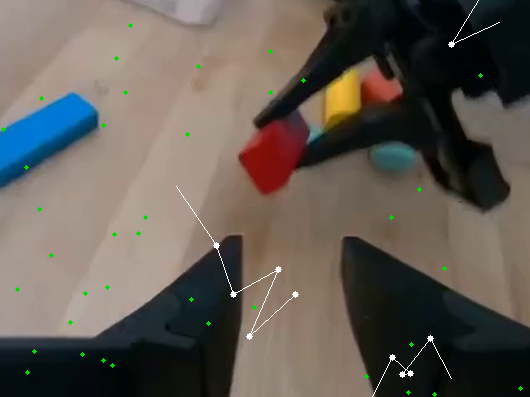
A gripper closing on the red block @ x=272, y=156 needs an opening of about 27 millimetres.
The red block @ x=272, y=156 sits 205 millimetres from the camera.
